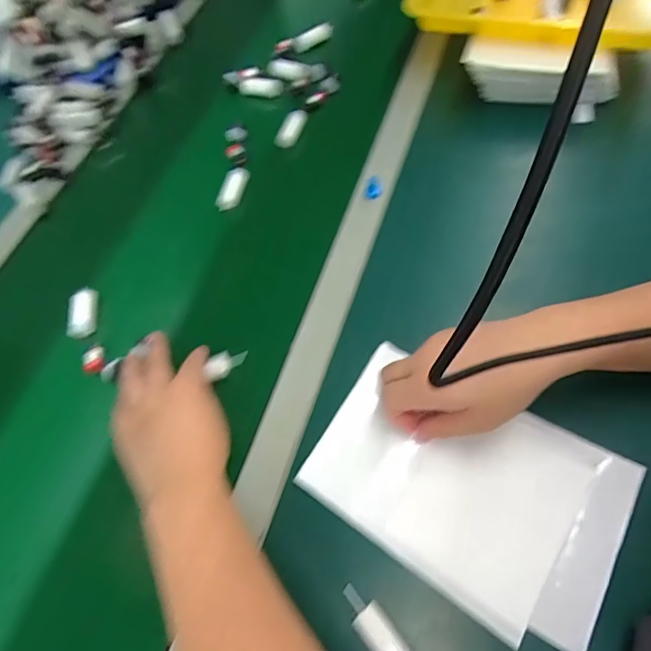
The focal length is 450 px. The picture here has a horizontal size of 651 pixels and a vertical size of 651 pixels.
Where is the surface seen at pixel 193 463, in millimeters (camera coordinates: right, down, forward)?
(-98, 102, 336)

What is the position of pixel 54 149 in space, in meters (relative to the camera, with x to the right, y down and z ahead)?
(-0.395, -0.257, 0.662)

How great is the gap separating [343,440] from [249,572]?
0.144m

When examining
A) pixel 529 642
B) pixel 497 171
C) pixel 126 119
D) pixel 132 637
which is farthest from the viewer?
pixel 126 119

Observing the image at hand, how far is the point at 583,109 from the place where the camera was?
0.573 meters

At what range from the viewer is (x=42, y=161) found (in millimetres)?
640

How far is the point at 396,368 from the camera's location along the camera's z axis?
15.39 inches

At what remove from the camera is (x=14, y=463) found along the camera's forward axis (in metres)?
0.533

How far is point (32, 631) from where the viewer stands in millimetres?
443

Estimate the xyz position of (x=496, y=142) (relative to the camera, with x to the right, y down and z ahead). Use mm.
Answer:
(210, -225, 556)

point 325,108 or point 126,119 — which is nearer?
point 325,108

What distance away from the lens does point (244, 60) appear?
3.780 ft

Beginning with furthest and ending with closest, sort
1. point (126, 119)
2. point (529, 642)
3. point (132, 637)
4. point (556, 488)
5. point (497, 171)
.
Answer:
point (126, 119) → point (497, 171) → point (132, 637) → point (556, 488) → point (529, 642)

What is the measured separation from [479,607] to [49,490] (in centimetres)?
47.9

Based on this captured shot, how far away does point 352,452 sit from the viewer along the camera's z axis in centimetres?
39.8

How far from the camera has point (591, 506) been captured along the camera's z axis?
357 millimetres

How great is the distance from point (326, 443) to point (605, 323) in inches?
9.54

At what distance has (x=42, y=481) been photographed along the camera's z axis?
53.3 cm

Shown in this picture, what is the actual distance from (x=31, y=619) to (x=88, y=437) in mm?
191

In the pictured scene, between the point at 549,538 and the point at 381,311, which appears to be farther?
the point at 381,311

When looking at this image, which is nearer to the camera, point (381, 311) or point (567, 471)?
point (567, 471)

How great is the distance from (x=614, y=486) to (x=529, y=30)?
513 mm

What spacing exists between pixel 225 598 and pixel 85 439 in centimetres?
37.4
